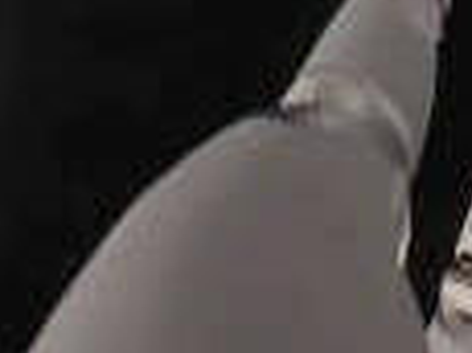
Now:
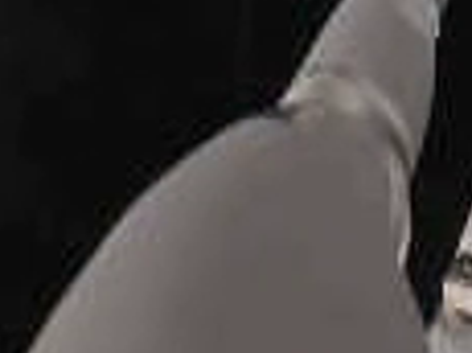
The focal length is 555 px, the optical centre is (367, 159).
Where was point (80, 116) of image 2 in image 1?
[159, 151]
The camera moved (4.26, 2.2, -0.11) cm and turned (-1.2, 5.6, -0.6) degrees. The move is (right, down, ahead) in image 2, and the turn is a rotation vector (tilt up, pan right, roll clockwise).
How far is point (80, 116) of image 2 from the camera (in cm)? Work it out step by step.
In image 1: (159, 151)
Lens distortion: too large to triangulate
Estimated depth: about 76.8 cm
